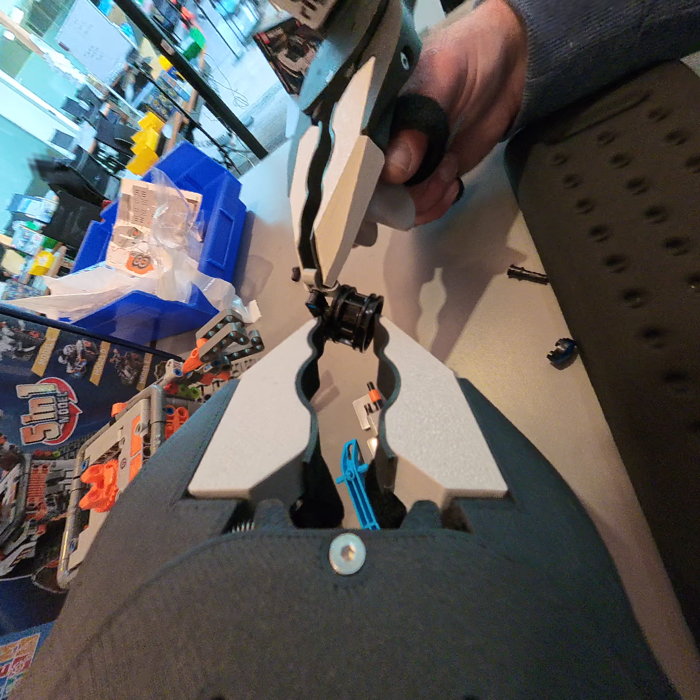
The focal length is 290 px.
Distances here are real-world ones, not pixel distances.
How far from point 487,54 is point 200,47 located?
390.3 centimetres

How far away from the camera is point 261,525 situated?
0.183 feet

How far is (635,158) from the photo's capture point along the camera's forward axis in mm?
167

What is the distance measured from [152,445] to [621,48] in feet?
1.132

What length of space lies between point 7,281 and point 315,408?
16.748 feet

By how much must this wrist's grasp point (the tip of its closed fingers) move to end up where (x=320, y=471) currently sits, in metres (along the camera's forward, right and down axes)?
(0.073, -0.023, 0.108)

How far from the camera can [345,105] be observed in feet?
0.462

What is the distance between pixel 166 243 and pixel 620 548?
1.292 feet

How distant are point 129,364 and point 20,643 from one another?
241 millimetres

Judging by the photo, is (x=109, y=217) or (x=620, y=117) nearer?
(x=620, y=117)

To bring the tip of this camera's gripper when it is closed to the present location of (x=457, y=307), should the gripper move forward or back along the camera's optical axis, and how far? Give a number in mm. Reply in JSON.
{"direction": "forward", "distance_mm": 65}

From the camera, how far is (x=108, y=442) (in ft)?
0.626

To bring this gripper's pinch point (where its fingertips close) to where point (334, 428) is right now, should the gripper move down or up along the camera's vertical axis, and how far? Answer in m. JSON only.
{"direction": "down", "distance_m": 0.080}

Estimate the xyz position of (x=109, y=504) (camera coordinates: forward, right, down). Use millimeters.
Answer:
(170, -140, 90)

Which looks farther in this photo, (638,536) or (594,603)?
(638,536)

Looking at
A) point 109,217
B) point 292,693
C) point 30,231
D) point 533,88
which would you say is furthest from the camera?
point 30,231

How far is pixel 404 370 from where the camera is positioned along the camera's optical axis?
0.319ft

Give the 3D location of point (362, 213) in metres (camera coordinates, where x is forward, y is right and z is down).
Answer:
(0.135, 0.006, -0.063)

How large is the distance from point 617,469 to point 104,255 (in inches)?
27.11

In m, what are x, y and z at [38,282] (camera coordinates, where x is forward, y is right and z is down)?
(3.494, -3.711, -0.805)

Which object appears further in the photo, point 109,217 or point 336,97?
point 109,217

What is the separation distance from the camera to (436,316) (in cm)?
22.3

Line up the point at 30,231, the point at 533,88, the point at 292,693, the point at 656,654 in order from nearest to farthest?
1. the point at 292,693
2. the point at 656,654
3. the point at 533,88
4. the point at 30,231

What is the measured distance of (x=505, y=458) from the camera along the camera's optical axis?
0.227ft

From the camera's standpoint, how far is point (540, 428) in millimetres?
167

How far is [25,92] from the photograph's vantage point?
13.810 ft

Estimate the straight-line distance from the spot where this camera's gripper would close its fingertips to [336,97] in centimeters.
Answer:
12.5
